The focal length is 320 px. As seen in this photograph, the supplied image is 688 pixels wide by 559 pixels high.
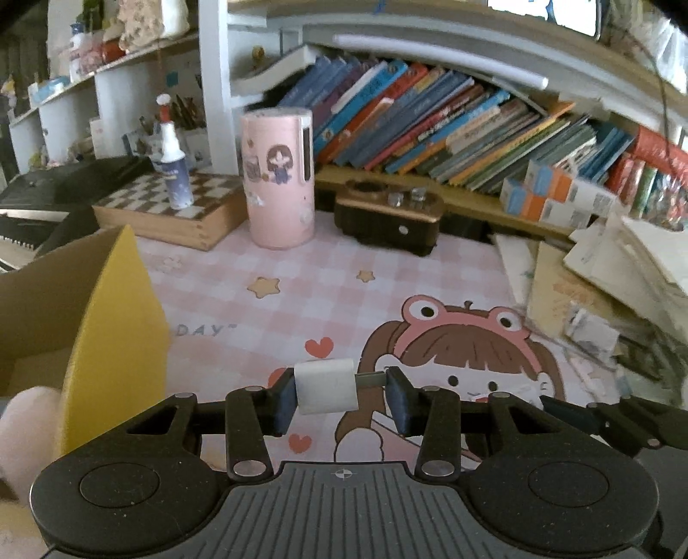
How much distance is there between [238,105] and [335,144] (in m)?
0.173

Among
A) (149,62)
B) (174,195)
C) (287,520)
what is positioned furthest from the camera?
(149,62)

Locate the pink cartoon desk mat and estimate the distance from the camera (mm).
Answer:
(327, 293), 332 mm

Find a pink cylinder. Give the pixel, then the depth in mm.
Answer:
[277,179], 328 mm

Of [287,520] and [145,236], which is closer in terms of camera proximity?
[287,520]

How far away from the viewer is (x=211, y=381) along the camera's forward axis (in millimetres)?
245

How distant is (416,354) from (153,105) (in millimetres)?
895

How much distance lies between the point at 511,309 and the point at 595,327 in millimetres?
113

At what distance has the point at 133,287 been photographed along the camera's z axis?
0.205 meters

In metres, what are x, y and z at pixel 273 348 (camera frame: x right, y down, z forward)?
(-0.064, 0.046, 0.276)

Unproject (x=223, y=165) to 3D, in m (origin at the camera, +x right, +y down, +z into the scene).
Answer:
(-0.201, -0.215, 0.470)

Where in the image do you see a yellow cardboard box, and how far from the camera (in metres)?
[77,310], 0.225 metres

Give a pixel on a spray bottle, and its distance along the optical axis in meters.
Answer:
(172, 164), 0.333 meters

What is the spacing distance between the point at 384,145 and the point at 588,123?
0.361 meters

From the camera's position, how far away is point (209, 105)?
396 millimetres

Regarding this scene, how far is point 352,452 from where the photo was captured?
207 millimetres

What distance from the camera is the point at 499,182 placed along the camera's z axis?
1.448ft

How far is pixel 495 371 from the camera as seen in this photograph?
26.1cm

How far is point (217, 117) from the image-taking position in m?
0.410

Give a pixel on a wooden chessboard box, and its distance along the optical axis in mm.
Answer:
[172, 213], 368 mm

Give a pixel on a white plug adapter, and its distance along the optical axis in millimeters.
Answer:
(327,386), 135 millimeters

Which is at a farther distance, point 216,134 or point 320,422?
point 216,134

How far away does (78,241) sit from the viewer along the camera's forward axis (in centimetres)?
19.4
